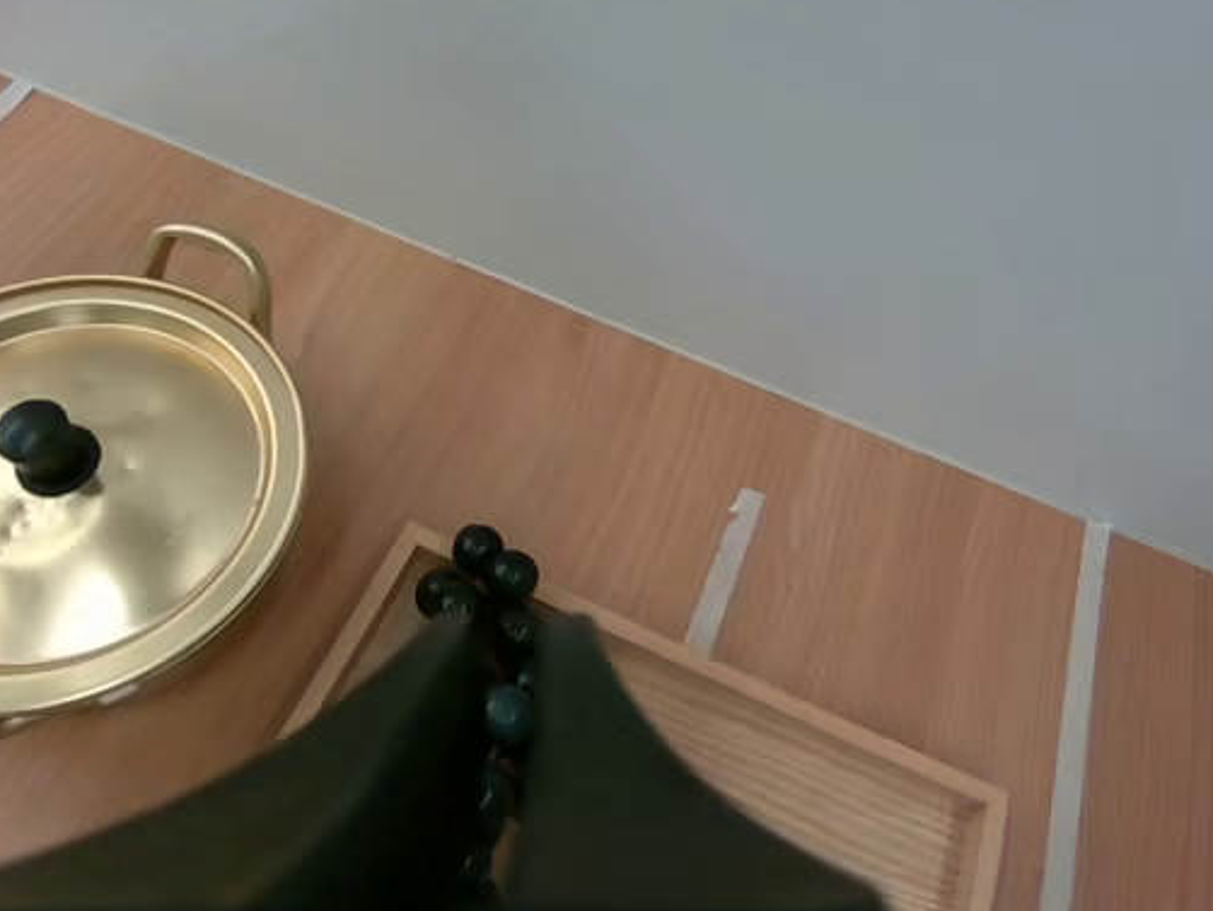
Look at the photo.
What distance separates the black knob at pixel [49, 450] from the camera (inches)? Roughly is fine. Answer in JSON. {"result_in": 12}
Does the black knob at pixel [49, 450] measure less than 3 inches from side to side? Answer in JSON. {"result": true}
